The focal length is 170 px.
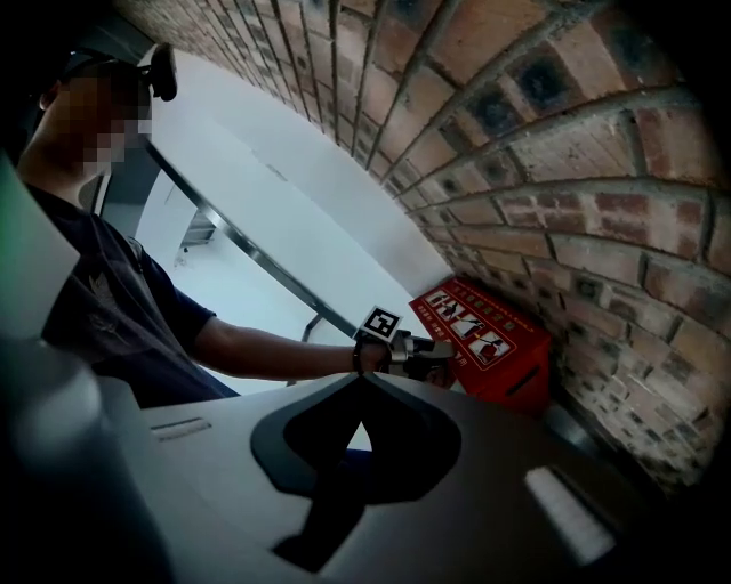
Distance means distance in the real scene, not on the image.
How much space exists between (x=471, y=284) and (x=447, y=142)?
404 millimetres

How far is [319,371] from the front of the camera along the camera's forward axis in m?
0.271

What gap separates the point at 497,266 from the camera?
31.4cm

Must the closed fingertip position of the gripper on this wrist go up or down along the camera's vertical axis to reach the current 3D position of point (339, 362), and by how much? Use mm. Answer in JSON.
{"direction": "down", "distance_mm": 73}

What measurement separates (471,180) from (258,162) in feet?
2.591

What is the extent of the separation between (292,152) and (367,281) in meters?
0.581

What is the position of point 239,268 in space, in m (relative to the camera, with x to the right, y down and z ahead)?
(-2.882, -0.477, 3.482)

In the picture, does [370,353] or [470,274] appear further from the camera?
[470,274]

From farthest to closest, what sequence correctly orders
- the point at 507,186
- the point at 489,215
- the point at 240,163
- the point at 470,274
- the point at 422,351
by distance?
the point at 240,163
the point at 470,274
the point at 422,351
the point at 489,215
the point at 507,186

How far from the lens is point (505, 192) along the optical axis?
16.4 cm

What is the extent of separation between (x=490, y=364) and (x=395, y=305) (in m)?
0.572

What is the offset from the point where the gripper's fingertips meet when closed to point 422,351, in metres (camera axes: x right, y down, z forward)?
(0.113, 0.061, 0.186)

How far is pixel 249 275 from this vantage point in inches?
140.57

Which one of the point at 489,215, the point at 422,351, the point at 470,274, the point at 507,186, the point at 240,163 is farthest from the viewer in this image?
the point at 240,163

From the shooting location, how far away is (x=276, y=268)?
71.2cm

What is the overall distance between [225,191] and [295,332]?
11.834 feet

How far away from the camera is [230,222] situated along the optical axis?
2.048ft

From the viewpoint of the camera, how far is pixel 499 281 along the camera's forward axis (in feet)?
1.146

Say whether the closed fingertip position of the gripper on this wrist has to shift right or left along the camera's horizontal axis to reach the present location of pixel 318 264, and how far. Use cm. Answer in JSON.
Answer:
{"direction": "left", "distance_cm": 19.2}

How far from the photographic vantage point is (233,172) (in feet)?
1.813

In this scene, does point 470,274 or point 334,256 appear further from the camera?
point 334,256

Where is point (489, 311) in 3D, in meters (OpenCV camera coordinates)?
(0.302, 0.055, 0.358)

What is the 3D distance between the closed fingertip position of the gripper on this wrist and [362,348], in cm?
20.5

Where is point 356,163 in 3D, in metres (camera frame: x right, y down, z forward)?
(-0.020, -0.385, 0.459)

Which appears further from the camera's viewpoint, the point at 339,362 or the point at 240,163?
the point at 240,163

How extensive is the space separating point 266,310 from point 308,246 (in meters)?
3.431

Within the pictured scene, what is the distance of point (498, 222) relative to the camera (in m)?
0.219
